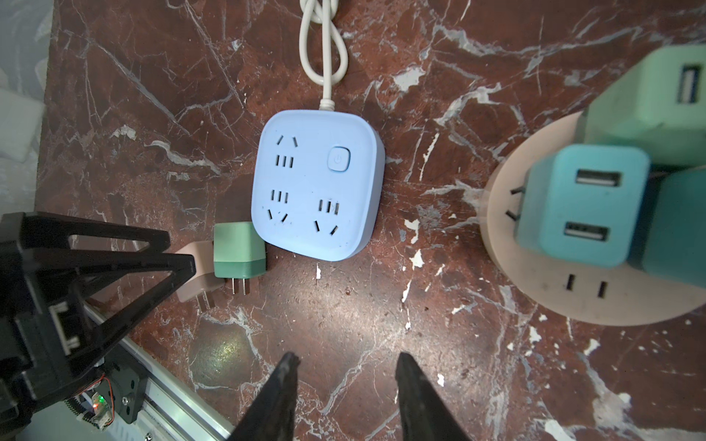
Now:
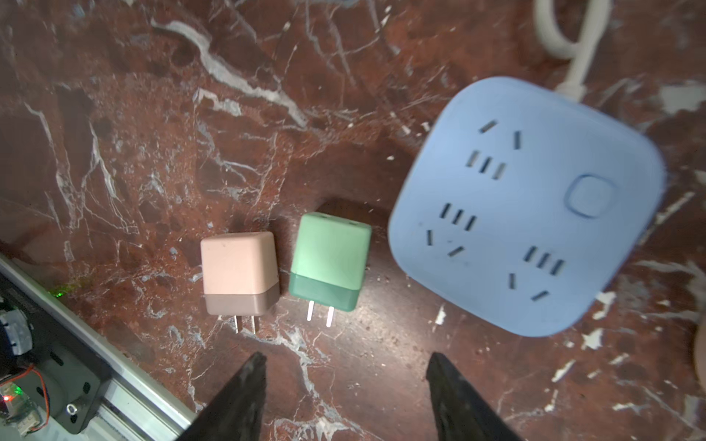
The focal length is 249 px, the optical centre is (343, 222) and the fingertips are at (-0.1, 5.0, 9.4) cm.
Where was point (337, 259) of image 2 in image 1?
[233, 244]
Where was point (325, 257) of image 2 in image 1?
[226, 244]
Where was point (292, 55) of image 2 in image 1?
[207, 136]
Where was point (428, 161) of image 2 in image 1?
[259, 169]
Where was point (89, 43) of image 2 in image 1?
[119, 167]
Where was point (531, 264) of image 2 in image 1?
[323, 211]
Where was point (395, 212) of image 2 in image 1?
[252, 205]
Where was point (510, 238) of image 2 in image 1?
[308, 199]
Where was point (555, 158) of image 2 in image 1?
[315, 144]
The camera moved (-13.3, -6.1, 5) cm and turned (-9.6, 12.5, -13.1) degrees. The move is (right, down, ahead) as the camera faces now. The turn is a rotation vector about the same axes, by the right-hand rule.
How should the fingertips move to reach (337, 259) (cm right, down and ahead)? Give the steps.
Same point in image 1: (233, 244)
Lens distortion: small
Corrected for the turn = (233, 244) rotated by (9.6, -12.5, 13.1) degrees = (161, 166)
Shift in x = 161 − 337 = -176 px
Pixels from centre = 161 − 343 = -182 px
Depth = (focal length × move right − pixels from centre × move ahead) ÷ shift = (249 × (-13.3) − (-182) × 5) ÷ (-176) = (-3311.7 − (-910)) ÷ (-176) = -2401.7 ÷ (-176) = 13.6 cm
Right of the camera = (x − centre x) × depth ÷ focal length = (337 − 343) × 13.6 ÷ 249 = -0.3 cm
Down from the camera = (y − centre y) × depth ÷ focal length = (259 − 222) × 13.6 ÷ 249 = 2.0 cm
Offset = (right, down, depth) − fingertips = (-0.3, 2.0, 13.6) − (-0.1, 5.0, 9.4) = (-0.2, -3.0, 4.2) cm
Would closing now pinch that exact spot? no
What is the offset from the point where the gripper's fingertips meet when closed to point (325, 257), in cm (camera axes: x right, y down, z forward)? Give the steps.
Same point in image 1: (226, 244)
Lens distortion: small
Corrected for the turn = (226, 244) rotated by (9.6, -12.5, 13.1) degrees = (152, 164)
Shift in x = 152 − 325 = -173 px
Pixels from centre = 152 − 343 = -191 px
Depth = (focal length × move right − pixels from centre × move ahead) ÷ shift = (249 × (-13.3) − (-191) × 5) ÷ (-173) = (-3311.7 − (-955)) ÷ (-173) = -2356.7 ÷ (-173) = 13.6 cm
Right of the camera = (x − centre x) × depth ÷ focal length = (325 − 343) × 13.6 ÷ 249 = -1.0 cm
Down from the camera = (y − centre y) × depth ÷ focal length = (257 − 222) × 13.6 ÷ 249 = 1.9 cm
Offset = (right, down, depth) − fingertips = (-1.0, 1.9, 13.6) − (-0.1, 5.0, 9.4) = (-0.9, -3.1, 4.2) cm
Would closing now pinch that exact spot? no
